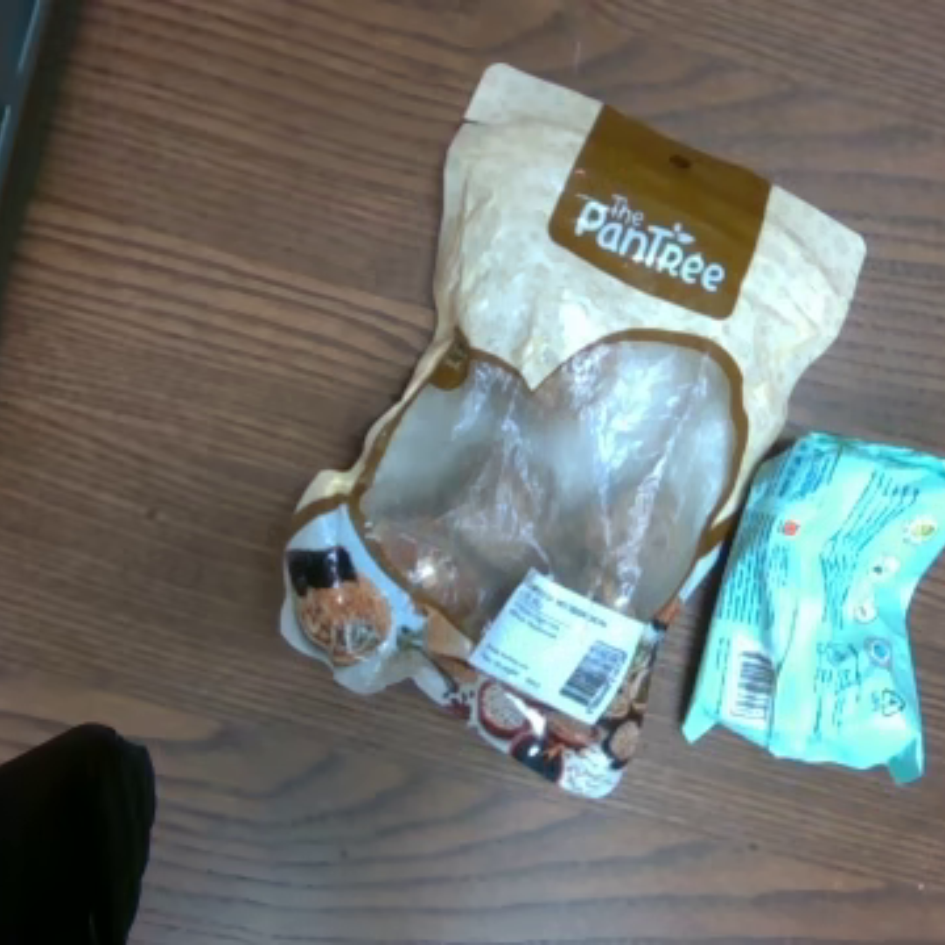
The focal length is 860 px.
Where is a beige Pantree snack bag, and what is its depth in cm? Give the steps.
Pixel: (500, 552)
Edge pixels: (430, 693), (685, 149)
Apparent size = sqrt((685 - 430)^2 + (693 - 149)^2) = 601 px
True size: about 20.9 cm
Depth = focal length * true size / apparent size = 860 * 20.9 / 601 = 29.9 cm
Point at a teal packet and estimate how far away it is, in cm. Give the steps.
Pixel: (862, 507)
Edge pixels: (800, 759), (875, 445)
Apparent size = sqrt((875 - 800)^2 + (759 - 445)^2) = 323 px
True size: about 11.2 cm
Depth = focal length * true size / apparent size = 860 * 11.2 / 323 = 29.8 cm
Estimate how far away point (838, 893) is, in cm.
31.8
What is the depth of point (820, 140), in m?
0.32
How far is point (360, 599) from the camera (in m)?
0.27
